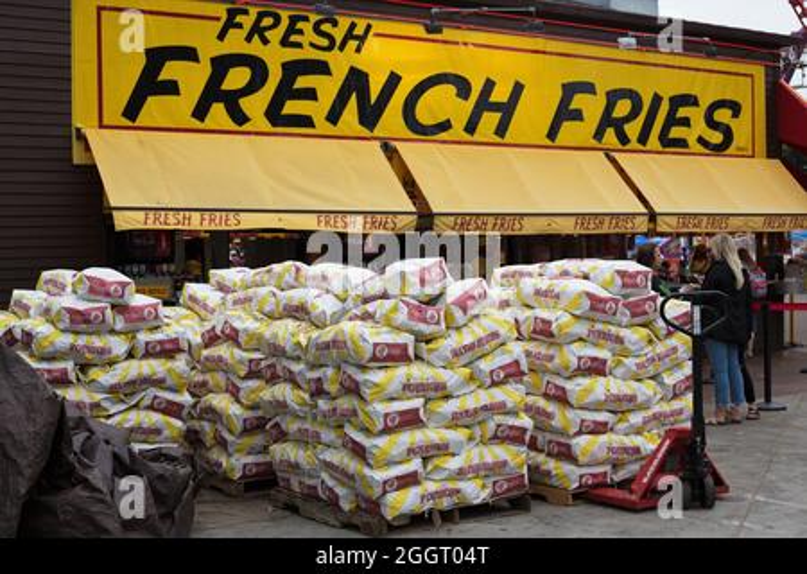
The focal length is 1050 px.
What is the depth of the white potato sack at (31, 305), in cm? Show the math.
Edges: (9, 303), (46, 303)
Physical size: about 30.9 cm
Size in pixels = 46 - 9 = 37 px
Distance = focal length * physical size / size in pixels = 1050 * 30.9 / 37 = 876.9 cm
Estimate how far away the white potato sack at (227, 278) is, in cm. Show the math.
Edges: (208, 280), (248, 280)
Physical size: about 36.9 cm
Size in pixels = 248 - 208 = 40 px
Distance = focal length * physical size / size in pixels = 1050 * 36.9 / 40 = 968.6 cm
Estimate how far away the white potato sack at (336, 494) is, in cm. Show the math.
Edges: (319, 481), (357, 507)
Physical size: about 31.5 cm
Size in pixels = sqrt((357 - 319)^2 + (507 - 481)^2) = 46 px
Distance = focal length * physical size / size in pixels = 1050 * 31.5 / 46 = 719.0 cm
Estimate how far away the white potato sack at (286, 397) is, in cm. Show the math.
Edges: (258, 401), (314, 402)
Physical size: about 41.4 cm
Size in pixels = sqrt((314 - 258)^2 + (402 - 401)^2) = 56 px
Distance = focal length * physical size / size in pixels = 1050 * 41.4 / 56 = 776.2 cm
